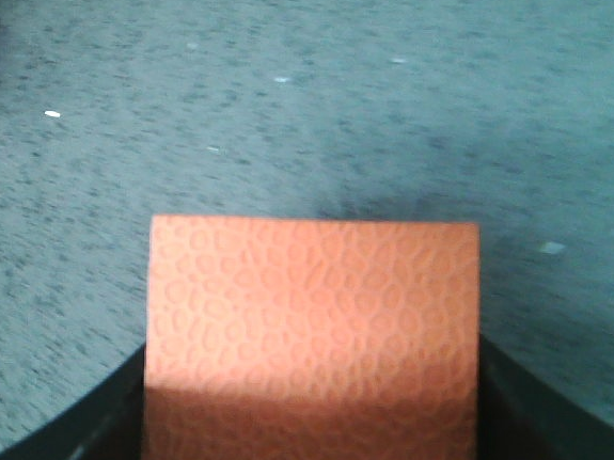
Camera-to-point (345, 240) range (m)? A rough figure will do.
0.10
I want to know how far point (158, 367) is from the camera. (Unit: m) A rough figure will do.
0.09
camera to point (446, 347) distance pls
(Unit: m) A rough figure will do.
0.10
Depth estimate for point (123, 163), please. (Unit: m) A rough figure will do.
0.24
